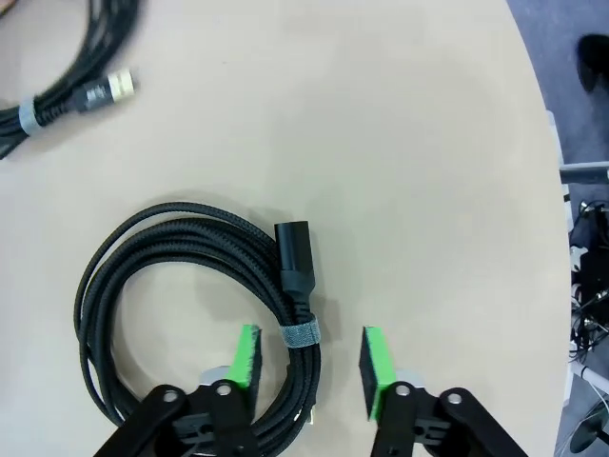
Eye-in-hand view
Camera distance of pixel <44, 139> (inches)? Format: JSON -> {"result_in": 5.9}
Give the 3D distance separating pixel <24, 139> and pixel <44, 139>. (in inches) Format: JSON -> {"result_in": 0.6}
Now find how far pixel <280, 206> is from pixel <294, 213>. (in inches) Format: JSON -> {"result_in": 0.3}
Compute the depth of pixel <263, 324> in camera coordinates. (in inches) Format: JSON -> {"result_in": 6.8}
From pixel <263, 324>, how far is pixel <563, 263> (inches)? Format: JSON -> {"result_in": 7.7}
